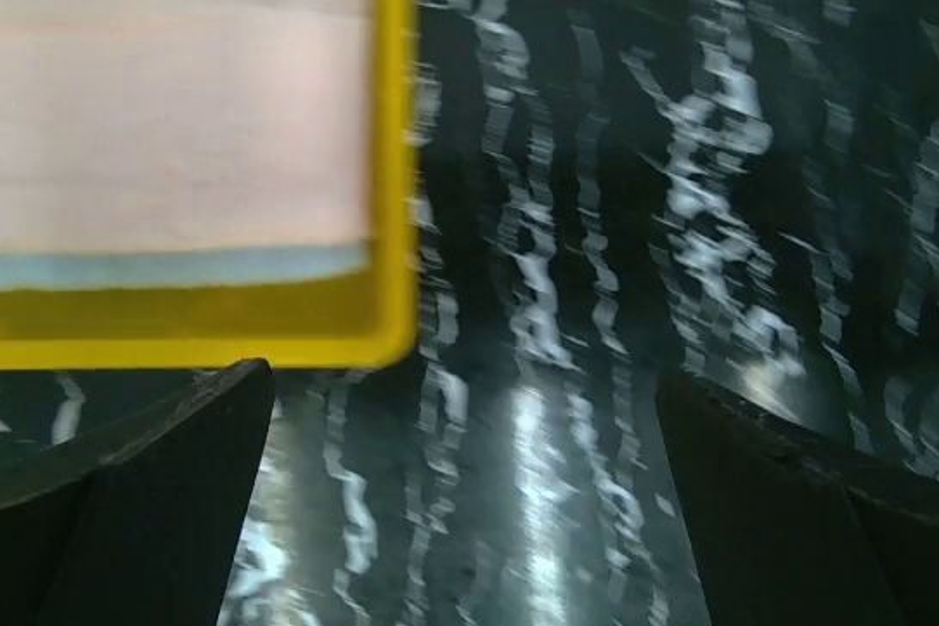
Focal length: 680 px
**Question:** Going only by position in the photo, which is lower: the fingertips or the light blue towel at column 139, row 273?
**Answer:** the fingertips

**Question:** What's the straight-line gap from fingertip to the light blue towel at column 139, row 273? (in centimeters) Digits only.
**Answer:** 23.7

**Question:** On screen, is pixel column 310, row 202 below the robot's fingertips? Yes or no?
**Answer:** no

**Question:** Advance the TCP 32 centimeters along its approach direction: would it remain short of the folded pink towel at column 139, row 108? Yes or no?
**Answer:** no

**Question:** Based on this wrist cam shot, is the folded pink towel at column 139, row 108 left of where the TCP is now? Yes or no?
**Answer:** yes

